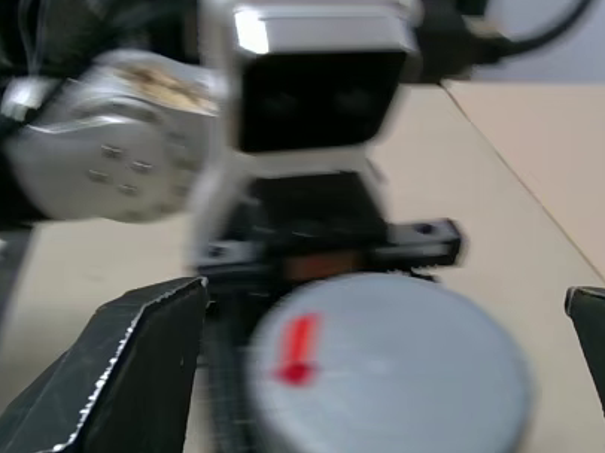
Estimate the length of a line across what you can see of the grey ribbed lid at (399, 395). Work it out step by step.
True size ≈ 4.7 cm
Edge pixels: (251, 390), (530, 401)
Size in pixels = √((530 - 251)² + (401 - 390)²) = 279 px
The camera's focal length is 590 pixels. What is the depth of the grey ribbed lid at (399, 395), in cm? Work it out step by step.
Distance from the camera = focal length · true size / size in pixels = 590 · 4.7 / 279 = 9.9 cm
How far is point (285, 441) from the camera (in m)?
0.09
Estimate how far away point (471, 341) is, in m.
0.11
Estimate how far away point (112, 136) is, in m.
0.21
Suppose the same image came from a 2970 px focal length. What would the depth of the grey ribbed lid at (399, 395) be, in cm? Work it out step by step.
Distance from the camera = focal length · true size / size in pixels = 2970 · 4.7 / 279 = 50.0 cm
